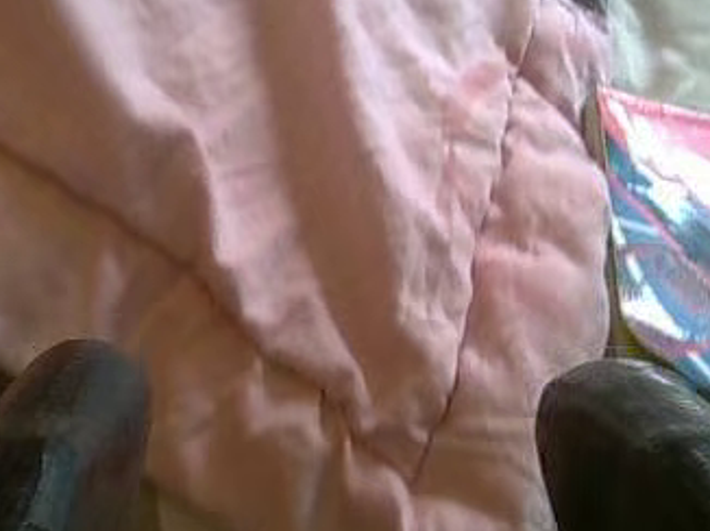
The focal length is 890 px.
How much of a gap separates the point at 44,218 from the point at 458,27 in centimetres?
17.3

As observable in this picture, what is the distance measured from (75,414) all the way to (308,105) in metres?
0.221

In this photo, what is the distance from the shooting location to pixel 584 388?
0.096 metres

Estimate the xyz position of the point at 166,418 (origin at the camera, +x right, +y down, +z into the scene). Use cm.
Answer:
(-5.6, 4.6, 25.3)

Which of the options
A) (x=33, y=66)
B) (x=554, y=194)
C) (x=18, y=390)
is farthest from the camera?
(x=554, y=194)

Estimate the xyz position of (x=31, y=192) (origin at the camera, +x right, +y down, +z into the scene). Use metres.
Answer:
(-0.094, -0.021, 0.249)

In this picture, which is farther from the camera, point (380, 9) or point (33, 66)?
point (380, 9)

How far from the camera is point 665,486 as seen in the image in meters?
0.073

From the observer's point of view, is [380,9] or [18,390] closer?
[18,390]

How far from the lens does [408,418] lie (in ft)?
0.818

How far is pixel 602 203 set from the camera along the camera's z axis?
306 mm

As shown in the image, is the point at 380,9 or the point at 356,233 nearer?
the point at 356,233

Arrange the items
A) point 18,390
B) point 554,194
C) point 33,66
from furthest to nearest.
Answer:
point 554,194
point 33,66
point 18,390

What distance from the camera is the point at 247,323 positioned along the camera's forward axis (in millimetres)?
253

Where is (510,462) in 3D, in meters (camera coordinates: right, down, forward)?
(0.043, 0.055, 0.244)

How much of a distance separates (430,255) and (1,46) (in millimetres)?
139

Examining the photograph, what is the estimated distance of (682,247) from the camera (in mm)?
314

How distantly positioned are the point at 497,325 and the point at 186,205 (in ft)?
0.322

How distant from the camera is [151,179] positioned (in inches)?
9.91

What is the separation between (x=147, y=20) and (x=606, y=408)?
225mm

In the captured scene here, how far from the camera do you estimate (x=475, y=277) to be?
27.2 centimetres

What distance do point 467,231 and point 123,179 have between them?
0.107 metres

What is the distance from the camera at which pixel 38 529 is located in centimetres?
6.0
